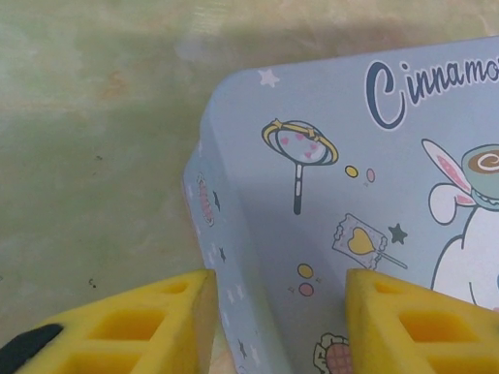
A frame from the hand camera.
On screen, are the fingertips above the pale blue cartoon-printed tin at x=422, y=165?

No.

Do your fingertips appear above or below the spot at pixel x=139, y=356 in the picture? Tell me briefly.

In the picture, the fingertips are above the spot at pixel x=139, y=356.

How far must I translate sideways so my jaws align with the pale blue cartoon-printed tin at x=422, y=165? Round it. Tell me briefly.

Maybe 0.04 metres to the right.

